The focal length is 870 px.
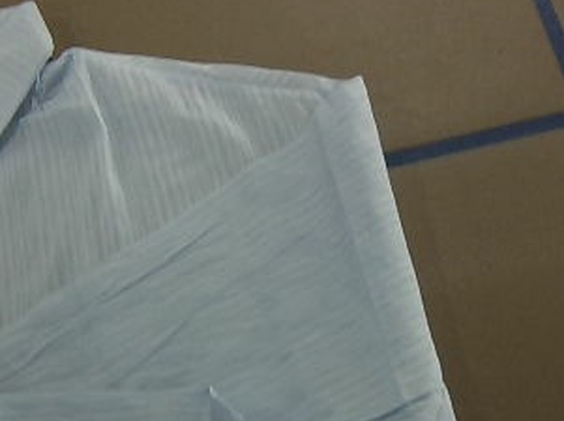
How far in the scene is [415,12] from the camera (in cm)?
51.2

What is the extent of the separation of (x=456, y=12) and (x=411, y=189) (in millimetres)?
119

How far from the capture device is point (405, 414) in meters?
0.41

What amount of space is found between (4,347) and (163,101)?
16.0 centimetres

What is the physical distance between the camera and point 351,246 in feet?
1.47

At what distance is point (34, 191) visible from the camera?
0.48 metres

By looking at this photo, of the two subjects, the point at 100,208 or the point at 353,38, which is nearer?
the point at 100,208

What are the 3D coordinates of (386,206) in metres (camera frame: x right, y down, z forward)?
(0.054, -0.002, 0.447)

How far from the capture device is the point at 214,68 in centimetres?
50.7

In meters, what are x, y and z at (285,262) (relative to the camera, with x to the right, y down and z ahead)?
(0.002, 0.027, 0.450)

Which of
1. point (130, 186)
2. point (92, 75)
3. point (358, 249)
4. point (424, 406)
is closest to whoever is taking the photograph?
point (424, 406)

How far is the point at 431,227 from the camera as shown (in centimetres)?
45.5

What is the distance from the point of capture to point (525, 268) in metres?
0.44

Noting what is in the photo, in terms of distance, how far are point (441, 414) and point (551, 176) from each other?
0.469 ft

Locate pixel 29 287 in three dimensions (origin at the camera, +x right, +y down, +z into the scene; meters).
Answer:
(-0.132, 0.040, 0.458)

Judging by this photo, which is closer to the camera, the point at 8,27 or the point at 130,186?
the point at 130,186

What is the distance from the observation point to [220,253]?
1.497 ft

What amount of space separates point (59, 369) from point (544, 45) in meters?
0.32

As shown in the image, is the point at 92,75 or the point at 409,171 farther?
the point at 92,75

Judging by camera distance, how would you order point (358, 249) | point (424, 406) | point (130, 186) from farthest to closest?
point (130, 186) → point (358, 249) → point (424, 406)

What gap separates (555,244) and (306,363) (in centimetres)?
14.3

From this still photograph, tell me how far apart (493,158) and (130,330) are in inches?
8.40

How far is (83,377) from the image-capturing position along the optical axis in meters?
0.44
